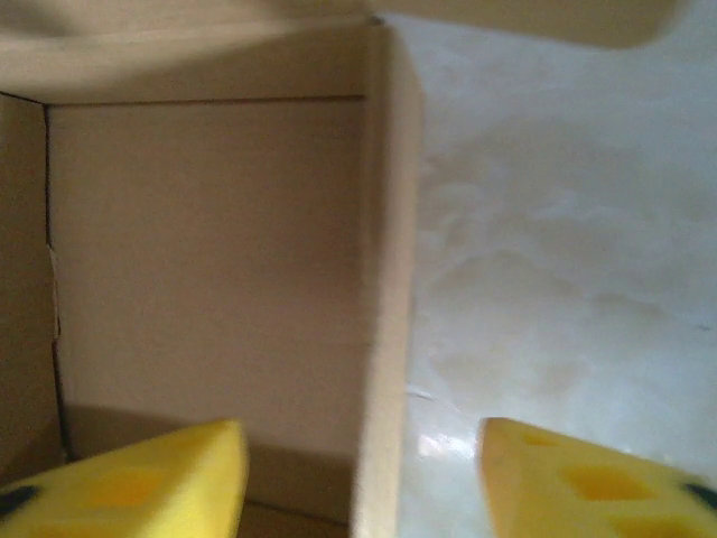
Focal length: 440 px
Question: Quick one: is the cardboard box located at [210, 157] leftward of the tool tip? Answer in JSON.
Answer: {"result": true}

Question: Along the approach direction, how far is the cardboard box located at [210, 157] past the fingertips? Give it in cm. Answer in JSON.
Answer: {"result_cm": 8.8}

